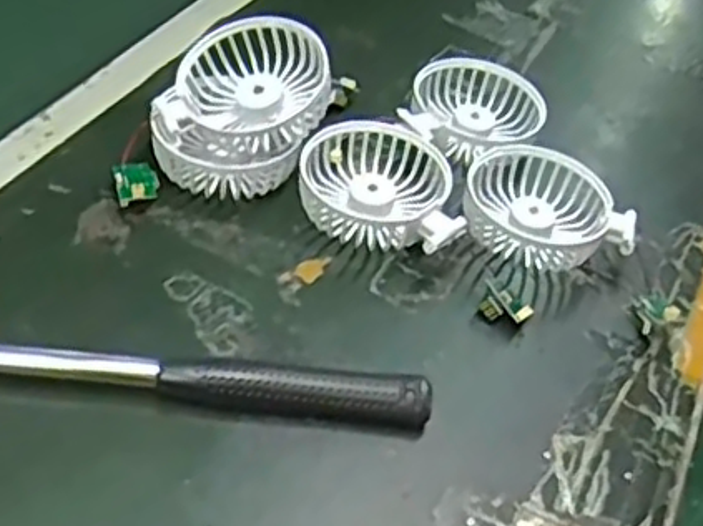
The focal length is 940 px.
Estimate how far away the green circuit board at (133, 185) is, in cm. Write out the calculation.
Opposite edges: (114, 185), (160, 185)
Physical span ≈ 2.6 cm
Apparent span = 160 − 114 = 46 px
Depth = focal length × physical span / apparent span = 940 × 2.6 / 46 = 53.1 cm
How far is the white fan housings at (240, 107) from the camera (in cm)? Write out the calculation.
Opposite edges: (307, 25), (182, 189)
Physical span ≈ 12.5 cm
Apparent span = √((307 − 182)² + (189 − 25)²) = 206 px
Depth = focal length × physical span / apparent span = 940 × 12.5 / 206 = 57.0 cm
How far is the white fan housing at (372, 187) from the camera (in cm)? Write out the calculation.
Opposite edges: (298, 186), (453, 186)
Physical span ≈ 9.5 cm
Apparent span = 453 − 298 = 155 px
Depth = focal length × physical span / apparent span = 940 × 9.5 / 155 = 57.6 cm
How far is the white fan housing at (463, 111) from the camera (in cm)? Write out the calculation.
Opposite edges: (423, 66), (522, 142)
Physical span ≈ 8.6 cm
Apparent span = √((522 − 423)² + (142 − 66)²) = 125 px
Depth = focal length × physical span / apparent span = 940 × 8.6 / 125 = 64.7 cm
